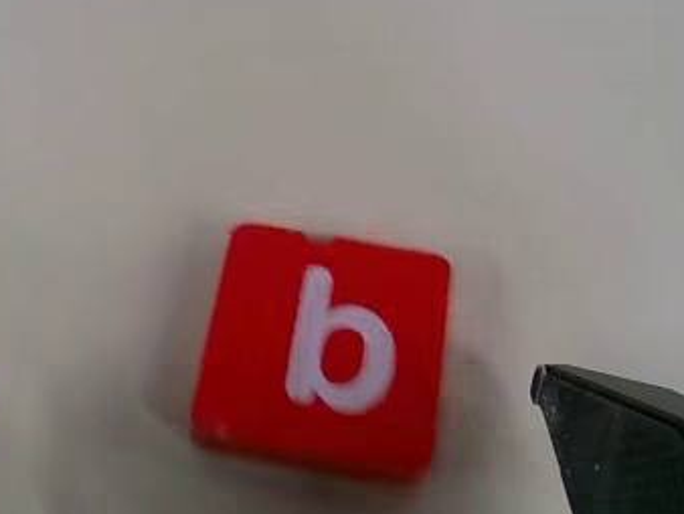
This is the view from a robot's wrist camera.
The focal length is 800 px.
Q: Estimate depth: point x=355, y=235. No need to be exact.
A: Roughly 5 inches.
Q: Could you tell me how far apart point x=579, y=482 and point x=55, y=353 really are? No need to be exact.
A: I get 3 inches.
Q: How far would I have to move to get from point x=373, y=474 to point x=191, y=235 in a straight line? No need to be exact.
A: They're about 2 inches apart.
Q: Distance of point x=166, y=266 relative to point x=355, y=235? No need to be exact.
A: It comes to 1 inch.
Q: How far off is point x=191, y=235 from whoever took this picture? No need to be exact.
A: 5 inches.
